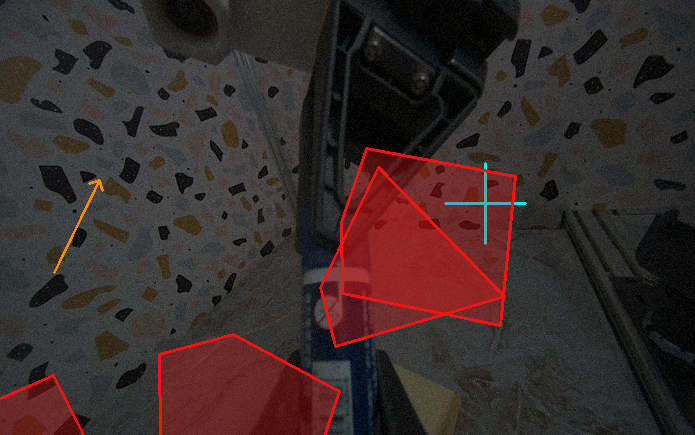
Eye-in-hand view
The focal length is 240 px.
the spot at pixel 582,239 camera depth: 460 millimetres
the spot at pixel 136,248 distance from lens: 482 millimetres
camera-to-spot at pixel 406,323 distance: 406 millimetres
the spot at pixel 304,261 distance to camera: 85 millimetres
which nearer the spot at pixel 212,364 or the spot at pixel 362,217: The spot at pixel 362,217
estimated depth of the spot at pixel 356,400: 69 millimetres
